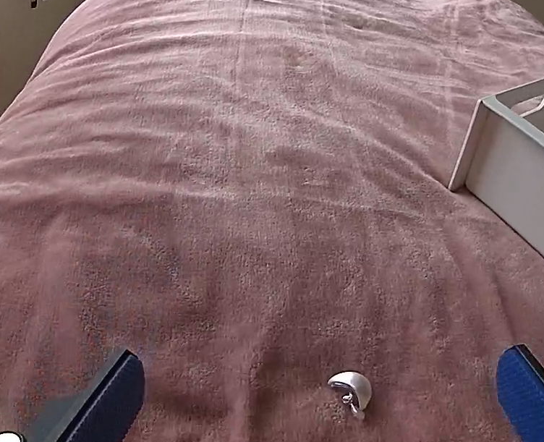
Operator: How far into the scene is the silver earring located at (352,390), counting from the camera? I need it in cm. A rough figure will do. Tell me briefly.
Robot: Depth: 23 centimetres.
Operator: How far into the scene is the spot at pixel (323,207), counting from the camera? I need it in cm. A rough figure will do. Tell me briefly.
Robot: Depth: 33 centimetres.
Operator: How far into the scene is the pink bedspread located at (240,164), counting from the camera? I need it in cm. A rough figure will do. Tell me briefly.
Robot: Depth: 35 centimetres.
Operator: How far into the scene is the spot at pixel (334,291), counting from the camera? I need it in cm. A rough figure will do. Tell me briefly.
Robot: Depth: 28 centimetres.
Operator: How far into the scene is the spot at pixel (48,229), counting from the camera? I need it in cm. A rough figure will do. Tell me briefly.
Robot: Depth: 28 centimetres.
Operator: How far into the scene is the spot at pixel (360,423), counting from the camera? I need it in cm. A rough figure will do. Tell me briefly.
Robot: Depth: 22 centimetres.
